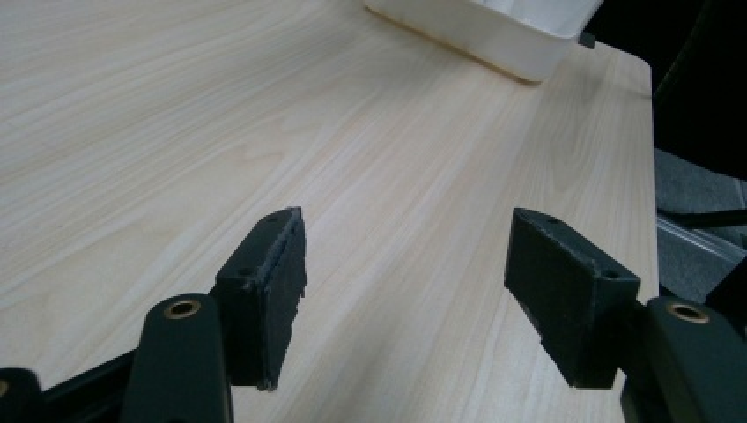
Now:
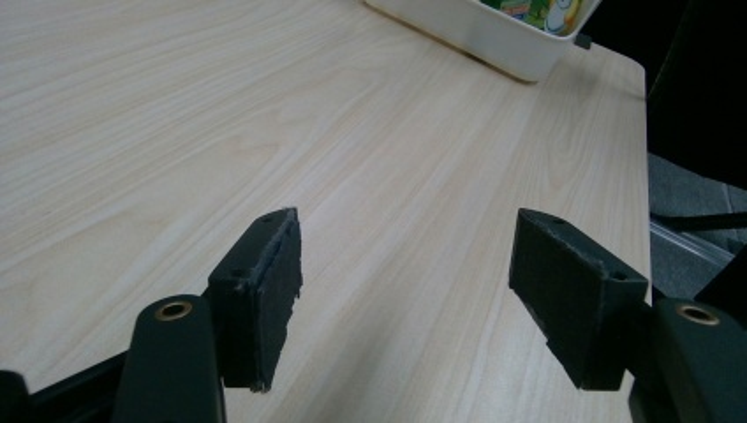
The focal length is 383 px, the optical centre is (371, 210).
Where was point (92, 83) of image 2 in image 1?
[101, 97]
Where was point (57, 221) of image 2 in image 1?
[69, 234]
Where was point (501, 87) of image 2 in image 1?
[504, 89]
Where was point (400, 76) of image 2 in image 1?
[403, 81]
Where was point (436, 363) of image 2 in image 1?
[441, 370]
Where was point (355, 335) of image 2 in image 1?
[360, 342]
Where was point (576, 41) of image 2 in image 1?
[580, 40]
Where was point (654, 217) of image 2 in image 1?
[664, 214]
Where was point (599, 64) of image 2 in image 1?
[604, 62]
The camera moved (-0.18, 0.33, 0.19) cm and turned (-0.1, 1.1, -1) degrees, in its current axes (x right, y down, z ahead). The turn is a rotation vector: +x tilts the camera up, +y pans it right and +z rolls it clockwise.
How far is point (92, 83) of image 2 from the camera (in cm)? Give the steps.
Same point in image 1: (101, 97)
Lens distortion: small
With the camera's turn undone = (101, 97) rotated by (0.1, -1.1, 1) degrees = (92, 90)
Shift in y = 90 - 83 = 7 px, too small to triangulate
Estimated depth ≈ 23.5 cm
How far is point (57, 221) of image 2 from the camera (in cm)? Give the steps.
Same point in image 1: (69, 234)
Lens distortion: small
With the camera's turn undone = (69, 234) rotated by (0.1, -1.1, 1) degrees = (57, 228)
Shift in y = 228 - 221 = 7 px, too small to triangulate
Estimated depth ≈ 17.0 cm
